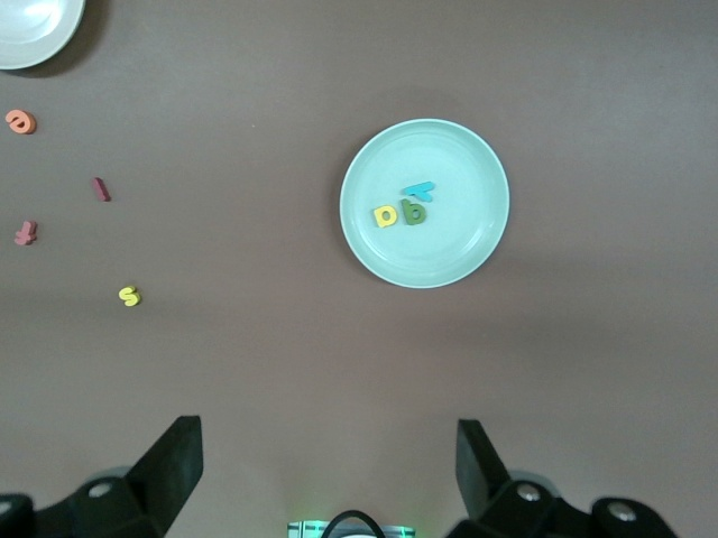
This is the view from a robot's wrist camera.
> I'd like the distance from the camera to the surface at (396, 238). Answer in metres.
About 0.540 m.
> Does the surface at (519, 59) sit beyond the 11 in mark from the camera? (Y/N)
Y
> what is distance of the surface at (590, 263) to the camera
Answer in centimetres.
Estimated at 55.5 cm.
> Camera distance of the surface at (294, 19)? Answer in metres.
Maybe 0.476 m.
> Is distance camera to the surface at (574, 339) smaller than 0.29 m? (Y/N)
N
